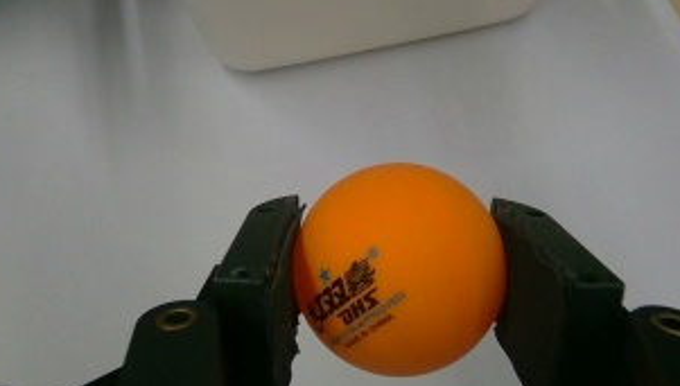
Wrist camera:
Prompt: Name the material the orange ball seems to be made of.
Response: Smooth plastic

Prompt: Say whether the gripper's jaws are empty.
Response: No, the jaws are holding an orange ball.

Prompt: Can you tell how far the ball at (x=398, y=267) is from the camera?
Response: 0.077 m

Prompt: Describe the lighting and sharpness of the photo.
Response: Dim, soft lighting; slightly blurry

